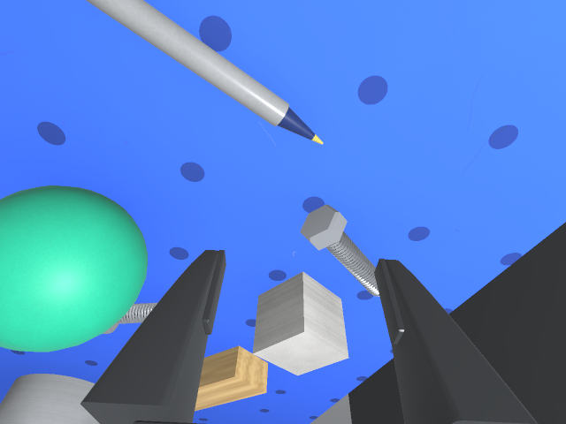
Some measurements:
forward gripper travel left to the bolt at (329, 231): 1 cm
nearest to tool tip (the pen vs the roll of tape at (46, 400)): the pen
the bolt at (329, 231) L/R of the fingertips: right
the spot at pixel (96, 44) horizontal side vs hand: left
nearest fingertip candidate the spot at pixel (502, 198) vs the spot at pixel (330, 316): the spot at pixel (330, 316)
